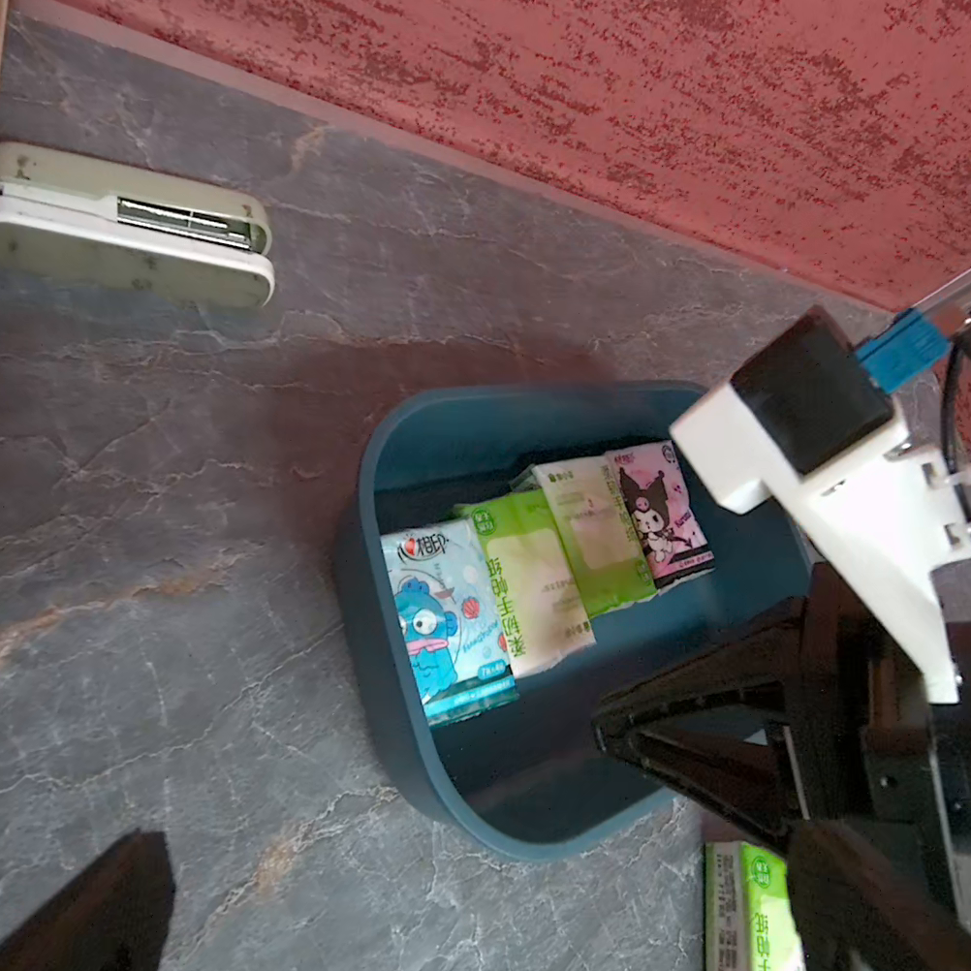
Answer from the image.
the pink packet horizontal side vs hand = right
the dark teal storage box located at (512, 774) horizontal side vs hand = right
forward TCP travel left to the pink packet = 0.251 metres
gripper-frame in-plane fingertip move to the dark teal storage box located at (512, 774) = right 0.013 metres / down 0.142 metres
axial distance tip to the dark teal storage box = 0.138 metres
